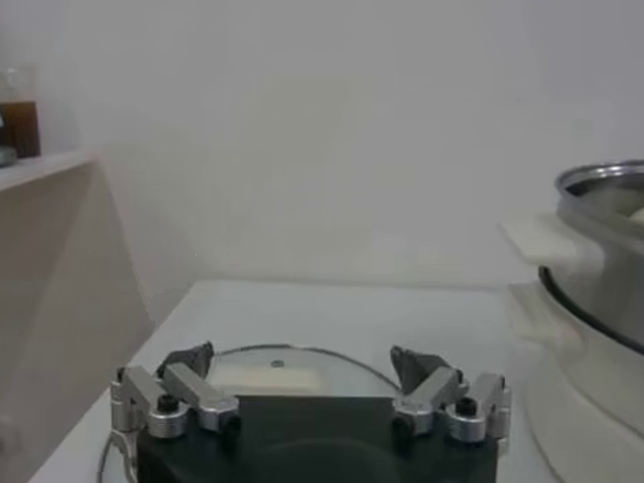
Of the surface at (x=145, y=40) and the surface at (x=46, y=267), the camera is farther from the surface at (x=46, y=267).
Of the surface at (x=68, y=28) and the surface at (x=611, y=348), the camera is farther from the surface at (x=68, y=28).
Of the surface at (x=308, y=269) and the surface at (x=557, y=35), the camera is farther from the surface at (x=308, y=269).
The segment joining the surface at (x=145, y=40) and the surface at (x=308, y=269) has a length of 41.1 centimeters.
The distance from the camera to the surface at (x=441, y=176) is 64.2 centimeters.
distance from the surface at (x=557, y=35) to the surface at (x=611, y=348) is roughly 43.5 centimeters
